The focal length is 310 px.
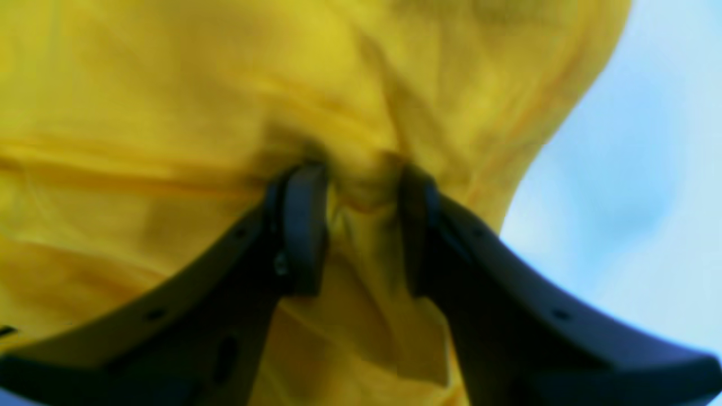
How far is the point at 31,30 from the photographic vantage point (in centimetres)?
9.6

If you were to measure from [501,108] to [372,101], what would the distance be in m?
0.041

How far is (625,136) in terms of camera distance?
10.7 centimetres

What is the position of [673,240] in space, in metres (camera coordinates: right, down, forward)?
(0.111, 0.013, 0.109)

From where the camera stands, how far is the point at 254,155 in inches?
4.18

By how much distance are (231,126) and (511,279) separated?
9.3cm

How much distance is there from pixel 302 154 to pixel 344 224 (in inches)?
1.10

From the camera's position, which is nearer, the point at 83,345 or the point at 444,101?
the point at 83,345

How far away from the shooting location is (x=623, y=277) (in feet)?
0.373

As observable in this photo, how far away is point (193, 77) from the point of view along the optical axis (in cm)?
9.9

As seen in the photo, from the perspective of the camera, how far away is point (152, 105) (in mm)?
101

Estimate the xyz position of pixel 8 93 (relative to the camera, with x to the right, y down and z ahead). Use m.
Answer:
(-0.116, -0.036, 0.099)

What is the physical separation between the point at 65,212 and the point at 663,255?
0.213 meters

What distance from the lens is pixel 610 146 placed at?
0.355ft

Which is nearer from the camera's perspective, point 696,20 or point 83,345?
point 83,345

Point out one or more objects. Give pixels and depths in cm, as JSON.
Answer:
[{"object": "T-shirt", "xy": [170, 101], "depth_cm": 10.0}]

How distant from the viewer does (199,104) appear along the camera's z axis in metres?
0.101
